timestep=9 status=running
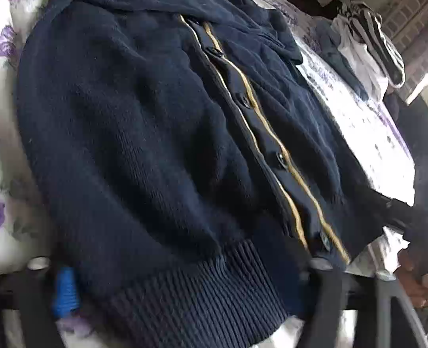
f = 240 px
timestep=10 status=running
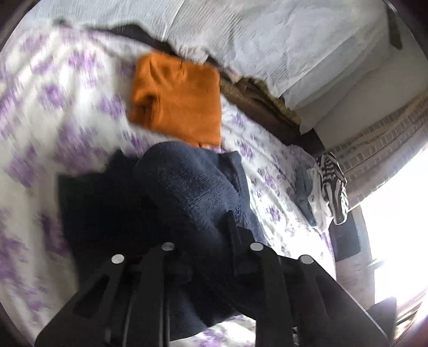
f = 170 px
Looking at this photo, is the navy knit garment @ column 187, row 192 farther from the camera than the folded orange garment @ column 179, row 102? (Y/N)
N
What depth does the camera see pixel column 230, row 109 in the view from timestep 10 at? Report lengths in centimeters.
38.4
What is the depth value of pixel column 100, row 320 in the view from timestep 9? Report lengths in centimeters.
7.7
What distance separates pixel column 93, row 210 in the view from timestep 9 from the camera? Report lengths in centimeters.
9.5
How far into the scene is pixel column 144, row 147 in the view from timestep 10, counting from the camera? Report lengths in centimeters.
20.8
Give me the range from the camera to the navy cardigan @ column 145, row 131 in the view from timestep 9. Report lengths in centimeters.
12.6
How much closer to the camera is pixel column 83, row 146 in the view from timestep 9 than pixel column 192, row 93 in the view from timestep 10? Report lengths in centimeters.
15.8
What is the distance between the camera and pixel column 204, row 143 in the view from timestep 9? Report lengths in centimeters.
14.4
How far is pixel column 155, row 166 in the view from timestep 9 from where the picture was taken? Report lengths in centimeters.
12.1
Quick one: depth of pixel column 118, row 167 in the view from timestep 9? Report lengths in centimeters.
11.0
